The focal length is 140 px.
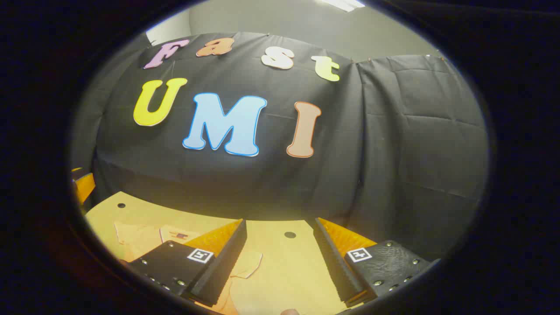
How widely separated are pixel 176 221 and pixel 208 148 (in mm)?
415

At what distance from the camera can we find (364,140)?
664mm

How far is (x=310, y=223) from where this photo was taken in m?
0.678

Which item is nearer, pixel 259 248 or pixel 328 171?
pixel 259 248

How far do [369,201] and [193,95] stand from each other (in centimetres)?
106.6

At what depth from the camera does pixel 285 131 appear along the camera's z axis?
24.74 inches

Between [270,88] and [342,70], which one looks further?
[342,70]

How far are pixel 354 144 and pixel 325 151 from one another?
172 millimetres

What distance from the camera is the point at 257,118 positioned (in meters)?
0.588

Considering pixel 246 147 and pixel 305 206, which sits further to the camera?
pixel 305 206

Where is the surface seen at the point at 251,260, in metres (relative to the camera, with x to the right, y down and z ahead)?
(-0.100, 0.382, 0.353)

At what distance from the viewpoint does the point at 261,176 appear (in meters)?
0.621

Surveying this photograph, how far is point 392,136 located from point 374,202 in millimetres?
395

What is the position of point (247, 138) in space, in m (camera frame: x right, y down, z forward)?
(-0.144, -0.113, 0.584)

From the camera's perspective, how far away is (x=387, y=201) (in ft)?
1.661

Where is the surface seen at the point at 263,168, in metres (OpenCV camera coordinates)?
(-0.076, 0.038, 0.619)

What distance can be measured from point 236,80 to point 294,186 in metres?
0.666

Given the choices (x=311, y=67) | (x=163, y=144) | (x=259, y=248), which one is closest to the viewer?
(x=259, y=248)

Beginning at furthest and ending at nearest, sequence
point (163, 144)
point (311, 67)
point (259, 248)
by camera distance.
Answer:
point (311, 67) > point (163, 144) > point (259, 248)

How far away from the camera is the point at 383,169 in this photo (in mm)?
561

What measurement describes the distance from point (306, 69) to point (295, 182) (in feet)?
2.351

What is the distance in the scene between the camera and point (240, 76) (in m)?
0.551

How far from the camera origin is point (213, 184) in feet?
1.836
